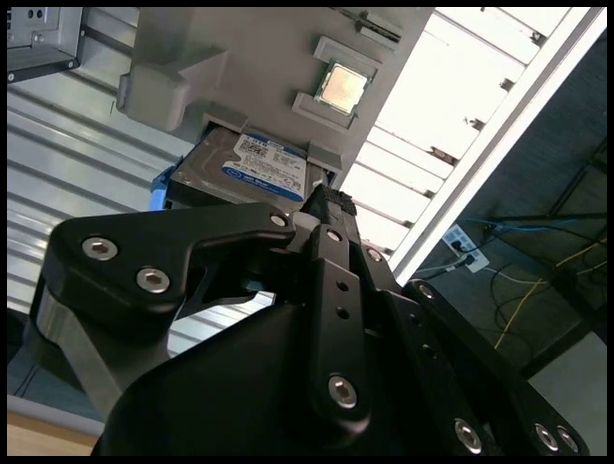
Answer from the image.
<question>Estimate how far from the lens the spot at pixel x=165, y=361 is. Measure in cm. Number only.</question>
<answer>7.3</answer>
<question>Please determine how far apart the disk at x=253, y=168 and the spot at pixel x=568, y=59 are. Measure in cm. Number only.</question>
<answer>28.4</answer>
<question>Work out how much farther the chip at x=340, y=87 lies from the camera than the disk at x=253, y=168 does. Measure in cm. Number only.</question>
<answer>4.4</answer>
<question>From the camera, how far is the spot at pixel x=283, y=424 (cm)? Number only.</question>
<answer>6.3</answer>
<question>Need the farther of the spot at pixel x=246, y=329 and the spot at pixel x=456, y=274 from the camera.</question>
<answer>spot at pixel x=456, y=274</answer>
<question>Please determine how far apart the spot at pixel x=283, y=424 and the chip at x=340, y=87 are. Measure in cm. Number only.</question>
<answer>29.5</answer>
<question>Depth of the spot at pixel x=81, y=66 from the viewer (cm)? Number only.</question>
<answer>32.9</answer>
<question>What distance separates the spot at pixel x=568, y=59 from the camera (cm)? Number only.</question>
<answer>31.3</answer>
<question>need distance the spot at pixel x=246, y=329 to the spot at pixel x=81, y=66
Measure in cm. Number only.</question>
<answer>35.4</answer>
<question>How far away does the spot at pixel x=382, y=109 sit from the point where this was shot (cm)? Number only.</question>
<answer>33.6</answer>
